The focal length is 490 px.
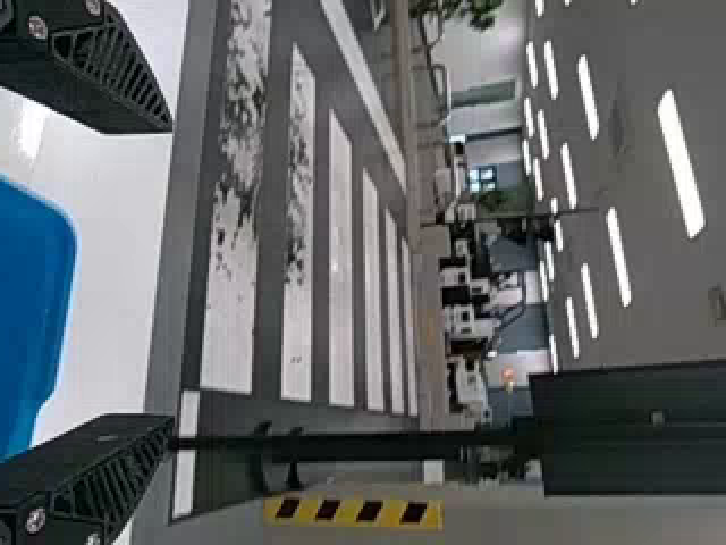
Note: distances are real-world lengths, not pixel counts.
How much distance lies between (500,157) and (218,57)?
6201 millimetres

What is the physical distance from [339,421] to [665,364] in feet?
7.68

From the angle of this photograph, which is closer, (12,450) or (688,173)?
(12,450)

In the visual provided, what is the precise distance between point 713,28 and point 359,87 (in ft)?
9.30

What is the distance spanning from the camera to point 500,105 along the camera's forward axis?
7.53 m

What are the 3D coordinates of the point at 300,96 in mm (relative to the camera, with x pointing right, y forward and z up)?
(-414, 3229, 1161)

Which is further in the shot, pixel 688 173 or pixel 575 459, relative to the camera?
pixel 688 173

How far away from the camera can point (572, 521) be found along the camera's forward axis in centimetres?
189.5

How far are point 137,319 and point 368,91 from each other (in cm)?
510.8

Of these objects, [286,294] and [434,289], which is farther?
[434,289]

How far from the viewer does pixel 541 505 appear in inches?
77.14

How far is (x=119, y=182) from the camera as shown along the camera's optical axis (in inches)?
18.80

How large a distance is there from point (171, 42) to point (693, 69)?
414.3cm

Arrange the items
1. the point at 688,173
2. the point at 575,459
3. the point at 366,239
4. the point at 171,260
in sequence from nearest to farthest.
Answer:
the point at 575,459
the point at 171,260
the point at 688,173
the point at 366,239

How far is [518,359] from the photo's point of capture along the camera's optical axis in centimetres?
720.4

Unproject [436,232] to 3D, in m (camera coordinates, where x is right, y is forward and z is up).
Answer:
(1.058, 7.155, 0.576)

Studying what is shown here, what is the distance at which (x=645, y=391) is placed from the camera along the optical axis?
4.388 ft

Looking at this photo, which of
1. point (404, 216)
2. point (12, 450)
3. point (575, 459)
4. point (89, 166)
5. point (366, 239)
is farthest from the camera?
point (404, 216)

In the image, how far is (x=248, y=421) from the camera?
7.215ft

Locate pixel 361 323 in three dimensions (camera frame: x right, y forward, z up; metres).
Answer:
(-0.014, 4.135, -0.427)

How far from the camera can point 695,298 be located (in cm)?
377.7

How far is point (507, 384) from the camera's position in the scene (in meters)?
7.14

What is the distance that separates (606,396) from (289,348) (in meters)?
1.73
